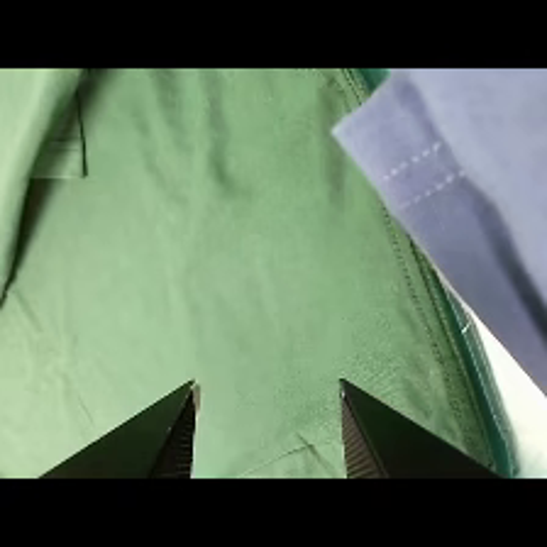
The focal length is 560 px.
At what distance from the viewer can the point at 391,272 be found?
0.23m

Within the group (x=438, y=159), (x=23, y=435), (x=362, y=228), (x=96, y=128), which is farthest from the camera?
(x=23, y=435)

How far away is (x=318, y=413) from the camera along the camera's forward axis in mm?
281

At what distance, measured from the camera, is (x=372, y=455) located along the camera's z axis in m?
0.13

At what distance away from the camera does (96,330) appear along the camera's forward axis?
0.40 meters

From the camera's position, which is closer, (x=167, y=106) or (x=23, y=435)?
(x=167, y=106)

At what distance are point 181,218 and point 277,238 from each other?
0.06 metres

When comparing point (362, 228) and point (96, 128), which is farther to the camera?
point (96, 128)

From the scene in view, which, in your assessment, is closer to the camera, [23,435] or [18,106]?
[18,106]

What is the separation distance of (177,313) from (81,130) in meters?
0.12

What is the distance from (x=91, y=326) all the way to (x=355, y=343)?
8.51 inches

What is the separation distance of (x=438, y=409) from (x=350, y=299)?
5.9 centimetres

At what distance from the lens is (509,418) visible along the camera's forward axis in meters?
0.21

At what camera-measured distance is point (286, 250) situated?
0.848 ft

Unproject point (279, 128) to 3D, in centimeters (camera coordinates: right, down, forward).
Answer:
(1.8, -7.5, 23.9)

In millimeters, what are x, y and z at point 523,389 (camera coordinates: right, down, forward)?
(106, 32, 207)

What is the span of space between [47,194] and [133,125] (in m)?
0.11

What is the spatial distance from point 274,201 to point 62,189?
0.568ft

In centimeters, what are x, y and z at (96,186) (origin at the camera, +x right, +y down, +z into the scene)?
(-8.5, -7.1, 33.8)

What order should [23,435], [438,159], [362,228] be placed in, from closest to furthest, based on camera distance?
[438,159], [362,228], [23,435]

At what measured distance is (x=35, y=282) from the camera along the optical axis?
0.43 meters

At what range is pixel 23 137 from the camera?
0.30 m

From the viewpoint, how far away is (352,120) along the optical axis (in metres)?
0.10
